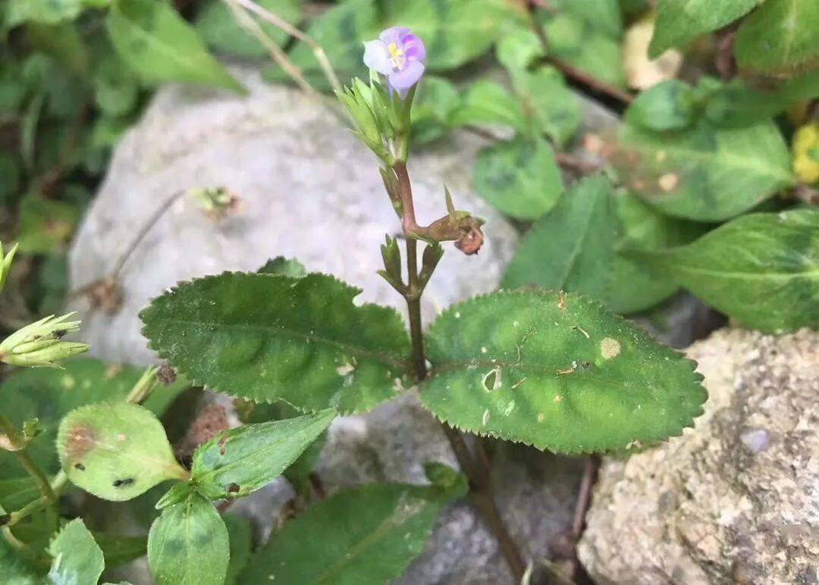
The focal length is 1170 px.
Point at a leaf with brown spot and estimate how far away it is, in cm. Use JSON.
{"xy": [115, 450], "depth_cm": 18.6}
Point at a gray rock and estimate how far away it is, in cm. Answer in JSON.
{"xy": [274, 213], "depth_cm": 23.8}
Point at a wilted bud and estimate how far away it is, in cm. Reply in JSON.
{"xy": [215, 201], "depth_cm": 23.5}
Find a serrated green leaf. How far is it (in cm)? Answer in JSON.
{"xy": [556, 373], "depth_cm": 18.4}
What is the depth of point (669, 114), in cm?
23.3
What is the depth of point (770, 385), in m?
0.20
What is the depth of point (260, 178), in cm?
24.2
